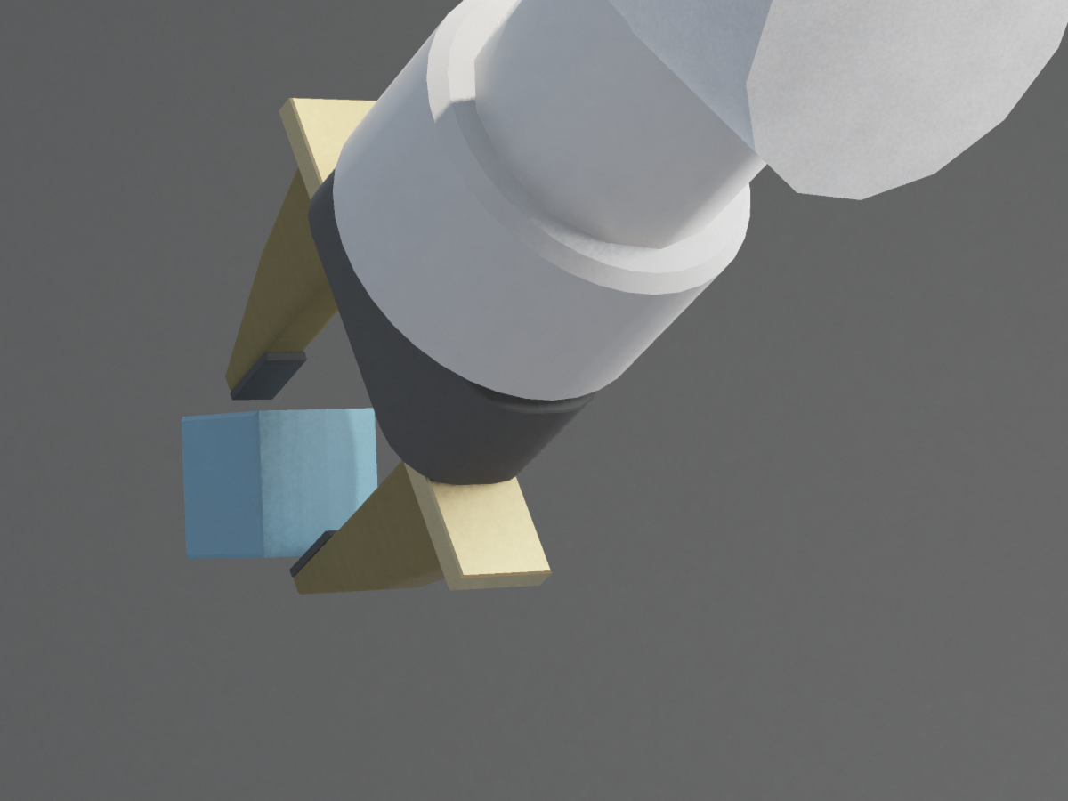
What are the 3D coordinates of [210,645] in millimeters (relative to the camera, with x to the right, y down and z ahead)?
(-92, 70, 1101)

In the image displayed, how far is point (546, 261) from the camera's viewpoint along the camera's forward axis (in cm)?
74.1

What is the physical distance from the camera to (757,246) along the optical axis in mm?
1245

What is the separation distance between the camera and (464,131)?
0.74 meters

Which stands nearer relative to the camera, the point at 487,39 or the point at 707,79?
the point at 707,79

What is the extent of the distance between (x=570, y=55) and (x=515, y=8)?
0.089ft

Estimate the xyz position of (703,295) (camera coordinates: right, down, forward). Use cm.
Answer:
(5.4, -3.3, 122.6)

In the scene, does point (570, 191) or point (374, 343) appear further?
point (374, 343)

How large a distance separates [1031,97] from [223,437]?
0.53 m

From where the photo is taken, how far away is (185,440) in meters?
0.86

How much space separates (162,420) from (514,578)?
0.39 metres

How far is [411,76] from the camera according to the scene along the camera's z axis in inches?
29.88

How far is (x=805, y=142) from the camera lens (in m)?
0.69

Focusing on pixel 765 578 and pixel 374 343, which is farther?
pixel 765 578

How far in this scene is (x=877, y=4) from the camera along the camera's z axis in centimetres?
68.0

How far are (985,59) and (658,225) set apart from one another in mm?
76

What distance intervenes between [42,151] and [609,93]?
22.55 inches

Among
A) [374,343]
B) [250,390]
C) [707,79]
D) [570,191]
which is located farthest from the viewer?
[250,390]

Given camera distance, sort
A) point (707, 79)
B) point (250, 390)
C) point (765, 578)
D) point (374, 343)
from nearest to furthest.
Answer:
point (707, 79), point (374, 343), point (250, 390), point (765, 578)

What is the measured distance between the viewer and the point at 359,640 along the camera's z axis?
1.10 meters

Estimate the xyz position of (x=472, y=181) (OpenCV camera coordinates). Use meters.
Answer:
(-0.012, -0.042, 0.740)

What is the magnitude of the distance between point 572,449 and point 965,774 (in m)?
0.17

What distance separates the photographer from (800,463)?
116.9 cm
